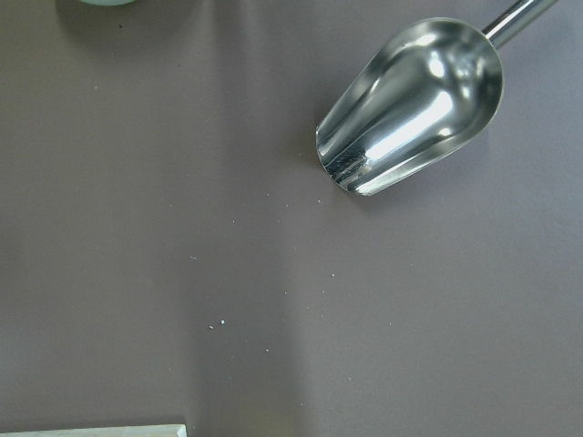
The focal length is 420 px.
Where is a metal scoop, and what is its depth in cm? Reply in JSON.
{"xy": [410, 105], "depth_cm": 32.0}
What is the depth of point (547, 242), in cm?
33.8
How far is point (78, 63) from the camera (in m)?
0.376
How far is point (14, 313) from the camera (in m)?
0.376
